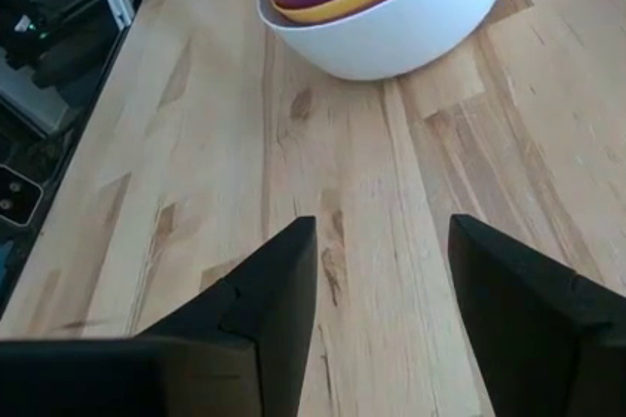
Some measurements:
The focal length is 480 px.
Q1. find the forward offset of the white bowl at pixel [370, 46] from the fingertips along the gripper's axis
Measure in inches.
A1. Roughly 6.2in ahead of the tips.

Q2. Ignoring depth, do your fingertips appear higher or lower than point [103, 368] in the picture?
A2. In the picture, the fingertips appear higher than point [103, 368].

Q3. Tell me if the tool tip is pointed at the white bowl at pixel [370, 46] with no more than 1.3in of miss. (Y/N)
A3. Y.

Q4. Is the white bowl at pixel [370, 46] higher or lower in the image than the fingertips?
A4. In the image, the white bowl at pixel [370, 46] appears higher than the fingertips.

